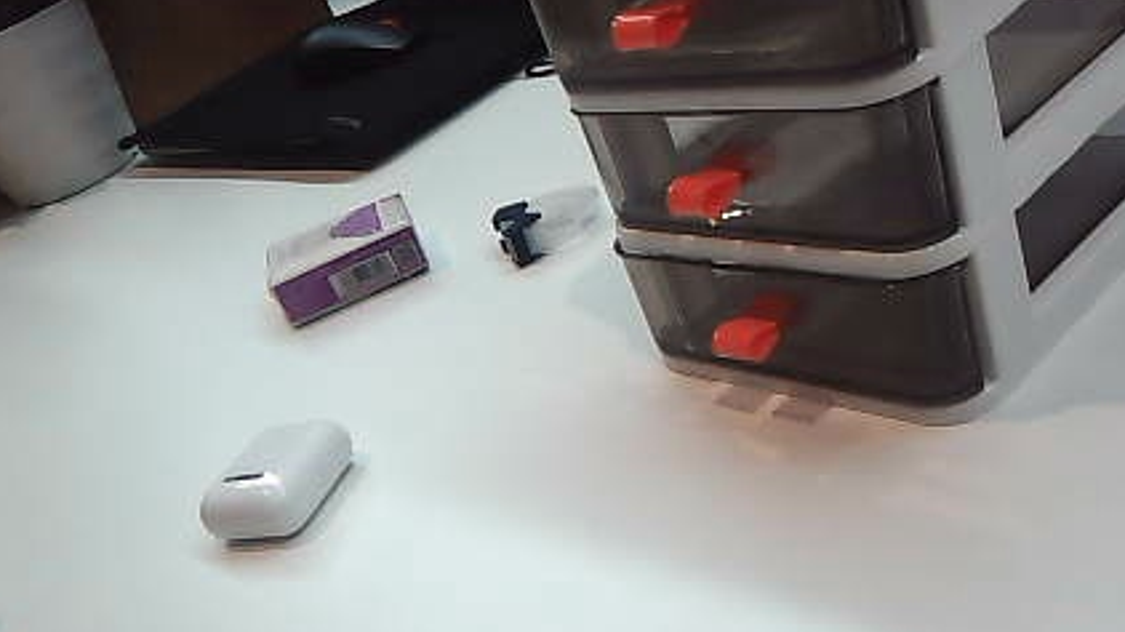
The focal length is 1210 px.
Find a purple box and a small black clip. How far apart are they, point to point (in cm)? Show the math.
Purple box: pixel (323, 268), depth ≈ 57.5 cm
Small black clip: pixel (515, 220), depth ≈ 55.7 cm
Offset across the image ≈ 9.4 cm
Depth offset = 57.5 − 55.7 = 1.8 cm
Straight-line distance = √(offset across the image² + depth offset²) = √(9.4² + 1.8²) = 9.6 cm
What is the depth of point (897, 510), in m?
0.33
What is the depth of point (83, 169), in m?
0.99
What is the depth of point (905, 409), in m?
0.36
